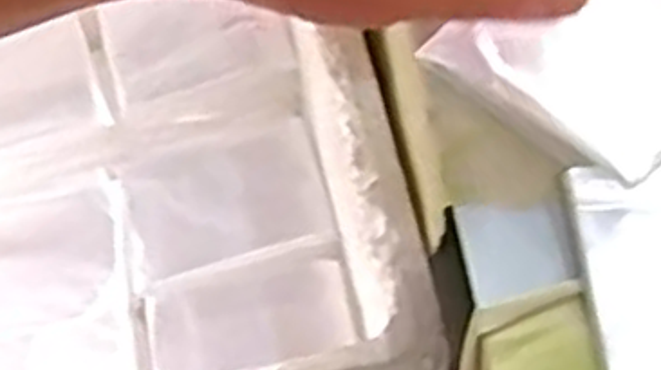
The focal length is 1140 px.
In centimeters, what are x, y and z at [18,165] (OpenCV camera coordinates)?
(-14.2, -0.9, 53.3)

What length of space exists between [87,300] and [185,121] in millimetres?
101

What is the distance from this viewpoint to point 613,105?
0.360 metres

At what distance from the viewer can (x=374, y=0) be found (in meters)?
0.317

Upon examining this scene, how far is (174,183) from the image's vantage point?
51.5cm

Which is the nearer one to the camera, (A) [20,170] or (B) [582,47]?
(B) [582,47]

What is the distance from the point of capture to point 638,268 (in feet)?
1.127

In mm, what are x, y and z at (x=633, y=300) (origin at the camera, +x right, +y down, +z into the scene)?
(92, 35, 341)

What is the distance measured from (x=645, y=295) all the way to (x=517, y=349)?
0.141 ft

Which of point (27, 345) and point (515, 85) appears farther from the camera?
point (27, 345)

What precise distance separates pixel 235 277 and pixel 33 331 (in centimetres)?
8.7

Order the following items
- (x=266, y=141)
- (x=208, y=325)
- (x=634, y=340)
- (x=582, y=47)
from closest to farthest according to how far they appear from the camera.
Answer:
(x=634, y=340), (x=582, y=47), (x=208, y=325), (x=266, y=141)

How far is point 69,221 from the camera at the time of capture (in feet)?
1.666

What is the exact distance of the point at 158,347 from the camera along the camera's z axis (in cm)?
47.9

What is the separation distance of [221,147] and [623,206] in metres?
0.229

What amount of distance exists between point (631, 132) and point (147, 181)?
0.241 m

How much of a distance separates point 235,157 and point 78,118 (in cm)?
7.6

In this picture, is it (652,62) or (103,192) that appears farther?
(103,192)

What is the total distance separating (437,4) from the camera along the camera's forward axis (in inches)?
12.64

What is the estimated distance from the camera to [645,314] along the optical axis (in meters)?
0.339

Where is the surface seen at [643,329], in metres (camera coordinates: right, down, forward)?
(0.095, 0.044, 0.338)

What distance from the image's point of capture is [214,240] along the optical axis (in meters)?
0.499

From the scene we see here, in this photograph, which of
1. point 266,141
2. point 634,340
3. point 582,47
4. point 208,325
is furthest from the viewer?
point 266,141
